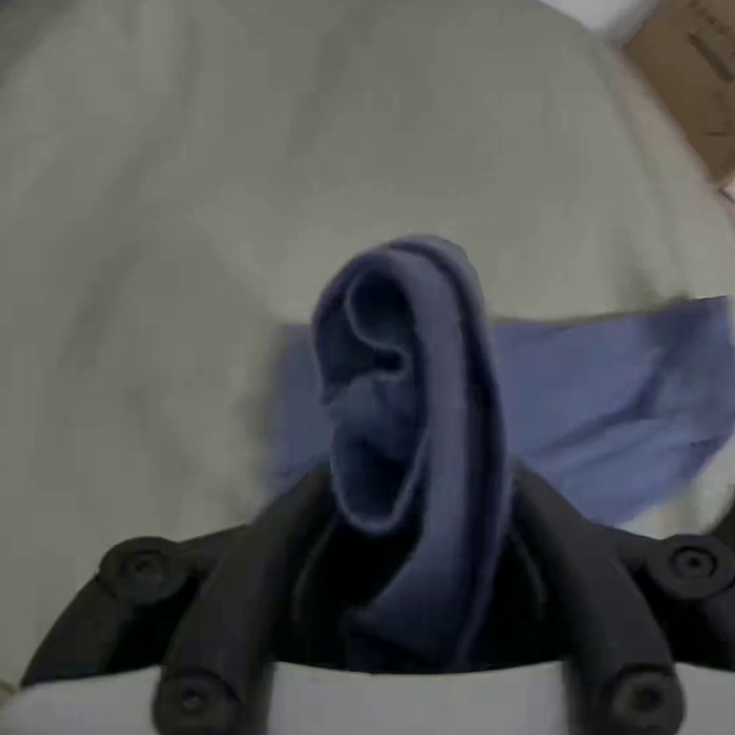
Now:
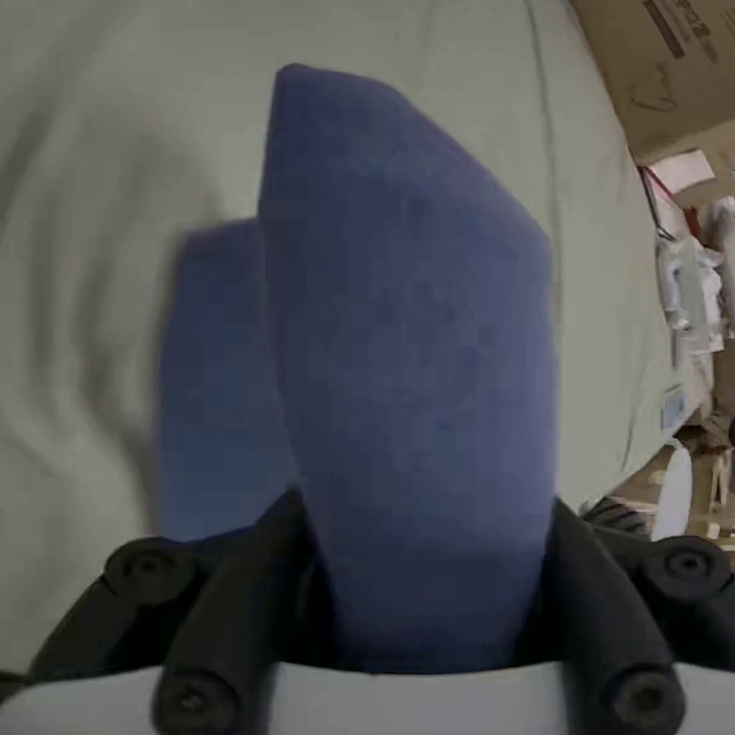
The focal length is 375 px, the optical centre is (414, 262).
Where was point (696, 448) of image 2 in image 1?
out of view
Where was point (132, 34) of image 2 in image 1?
[359, 123]
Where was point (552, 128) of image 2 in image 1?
[651, 171]
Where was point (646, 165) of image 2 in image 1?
[724, 187]
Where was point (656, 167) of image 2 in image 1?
[733, 187]
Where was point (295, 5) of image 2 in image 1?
[462, 98]
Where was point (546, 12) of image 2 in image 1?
[612, 68]
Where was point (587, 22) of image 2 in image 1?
[643, 66]
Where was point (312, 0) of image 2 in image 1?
[470, 93]
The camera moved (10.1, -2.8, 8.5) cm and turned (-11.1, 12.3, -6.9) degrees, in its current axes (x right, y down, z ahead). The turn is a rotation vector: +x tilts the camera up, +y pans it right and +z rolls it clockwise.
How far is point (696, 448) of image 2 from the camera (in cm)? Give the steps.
Same point in image 1: out of view, so can't triangulate
Depth by eye: about 103.3 cm
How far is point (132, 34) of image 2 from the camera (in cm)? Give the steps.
Same point in image 1: (359, 123)
Lens distortion: too large to triangulate
Depth by eye: about 17.4 cm
